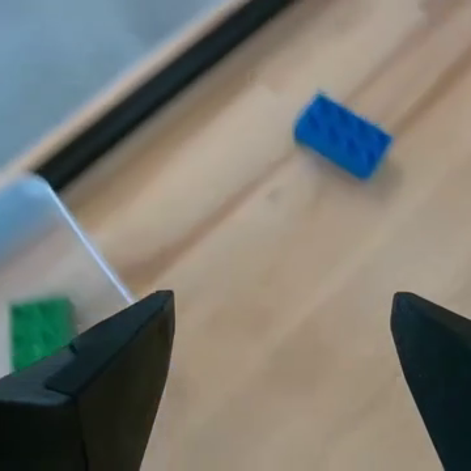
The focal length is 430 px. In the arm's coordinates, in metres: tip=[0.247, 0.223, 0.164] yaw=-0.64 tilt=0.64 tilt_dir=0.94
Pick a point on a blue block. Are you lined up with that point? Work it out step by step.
Blue block: pixel (335, 132)
Going straight down, the gripper lands at: (271, 344)
Error right in the image ≈ 0.047 m
Error up in the image ≈ 0.143 m
Image right, in the arm's axes = (cos(yaw), sin(yaw)) = (cos(-0.64), sin(-0.64)) = (0.802, -0.597)
Image up, in the arm's axes = (-sin(yaw), cos(yaw)) = (0.597, 0.802)
Move = error right * image right + error up * image up = 0.047 * (0.802, -0.597) + 0.143 * (0.597, 0.802) = (0.123, 0.087) m
Target = tip + move = (0.247, 0.223) + (0.123, 0.087) = (0.370, 0.310) m
Length of the move = sqrt(0.123^2 + 0.087^2) = 0.151 m
Lined up (within 0.02 m)? 0.151 >= 0.02, so no
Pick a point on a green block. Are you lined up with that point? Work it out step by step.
Green block: pixel (42, 315)
Going straight down, the gripper lands at: (271, 344)
Error right in the image ≈ -0.145 m
Error up in the image ≈ 0.017 m
Image right, in the arm's axes = (cos(yaw), sin(yaw)) = (cos(-0.64), sin(-0.64)) = (0.802, -0.597)
Image up, in the arm's axes = (-sin(yaw), cos(yaw)) = (0.597, 0.802)
Move = error right * image right + error up * image up = -0.145 * (0.802, -0.597) + 0.017 * (0.597, 0.802) = (-0.106, 0.100) m
Target = tip + move = (0.247, 0.223) + (-0.106, 0.100) = (0.141, 0.323) m
Length of the move = sqrt((-0.106)^2 + 0.100^2) = 0.146 m
Lined up (within 0.02 m)? 0.146 >= 0.02, so no
